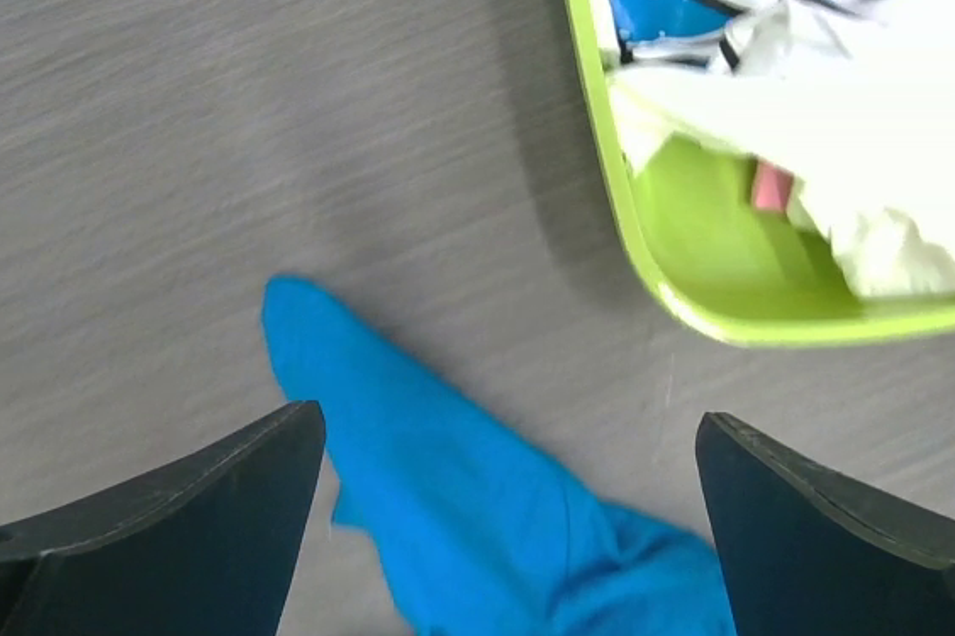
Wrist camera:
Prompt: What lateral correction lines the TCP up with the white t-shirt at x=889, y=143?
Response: I'd say 15.6 cm to the right.

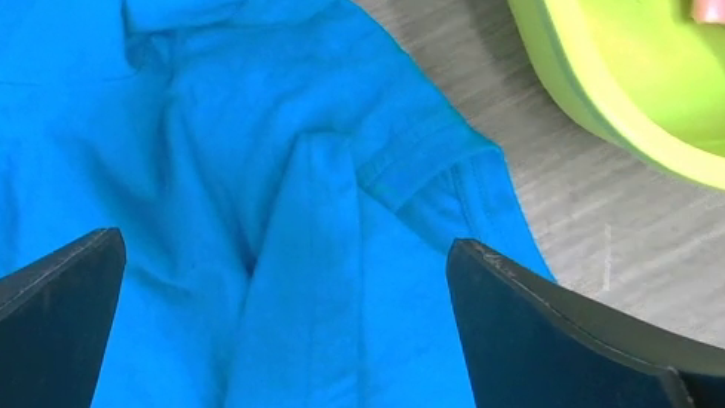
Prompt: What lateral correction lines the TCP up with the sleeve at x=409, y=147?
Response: I'd say 4.9 cm to the right.

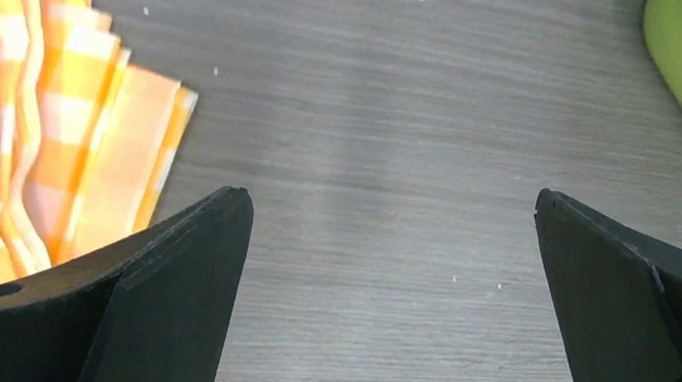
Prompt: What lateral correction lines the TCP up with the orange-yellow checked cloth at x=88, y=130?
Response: I'd say 17.7 cm to the left.

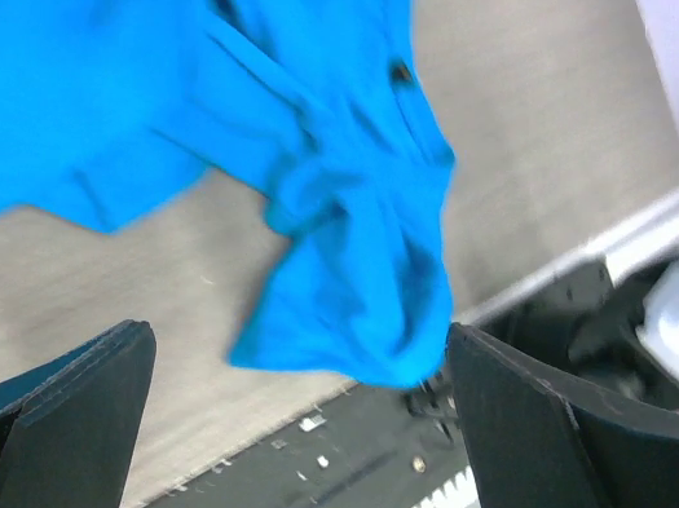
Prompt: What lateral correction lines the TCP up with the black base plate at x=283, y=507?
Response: I'd say 1.4 cm to the left.

